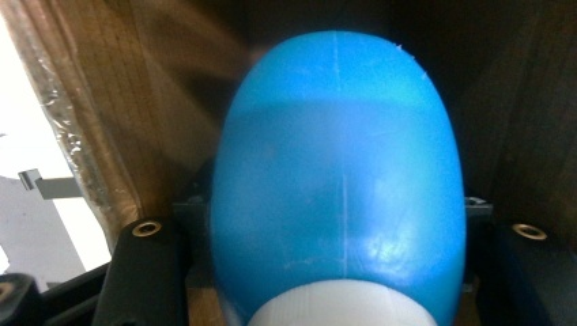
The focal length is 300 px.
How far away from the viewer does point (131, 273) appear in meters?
0.061

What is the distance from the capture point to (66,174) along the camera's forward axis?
0.263 metres

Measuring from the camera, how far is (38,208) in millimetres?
1047

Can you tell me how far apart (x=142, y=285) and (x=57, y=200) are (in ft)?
0.952

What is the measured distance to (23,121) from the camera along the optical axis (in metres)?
0.241

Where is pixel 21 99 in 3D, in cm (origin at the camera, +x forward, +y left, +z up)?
(23.3, 21.3, 5.0)

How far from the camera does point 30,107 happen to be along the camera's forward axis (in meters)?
0.236

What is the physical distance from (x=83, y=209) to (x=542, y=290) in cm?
33.1

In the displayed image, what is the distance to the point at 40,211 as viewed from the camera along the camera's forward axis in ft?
3.449

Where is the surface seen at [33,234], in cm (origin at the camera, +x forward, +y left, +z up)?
(110.6, 96.4, -26.9)

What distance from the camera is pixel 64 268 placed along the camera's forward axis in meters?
1.186

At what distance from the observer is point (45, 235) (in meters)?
1.106

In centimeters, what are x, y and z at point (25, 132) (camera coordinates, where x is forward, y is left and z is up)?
(24.6, 22.1, 2.6)

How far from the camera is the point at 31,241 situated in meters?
1.123
